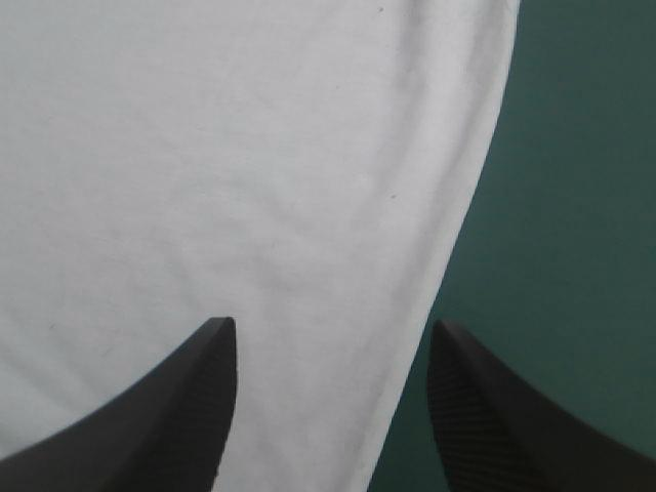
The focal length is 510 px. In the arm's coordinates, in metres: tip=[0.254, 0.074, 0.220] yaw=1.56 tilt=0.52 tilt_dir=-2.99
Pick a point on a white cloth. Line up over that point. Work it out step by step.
White cloth: pixel (262, 163)
Where the gripper would land: (352, 325)
Gap right in the image ≈ -0.051 m
Gap up in the image ≈ 0.086 m
Image right, in the arm's axes = (cos(yaw), sin(yaw)) = (cos(1.56), sin(1.56)) = (0.011, 1.000)
Image up, in the arm's axes = (-sin(yaw), cos(yaw)) = (-1.000, 0.011)
Move = gap right × image right + gap up × image up = -0.051 × (0.011, 1.000) + 0.086 × (-1.000, 0.011) = (-0.087, -0.050) m
Target = tip + move = (0.254, 0.074) + (-0.087, -0.050) = (0.167, 0.024) m
Distance to move = √((-0.087)² + (-0.050)²) = 0.100 m
Lined up to begin with (within 0.02 m)? 0.100 ≥ 0.02, so no
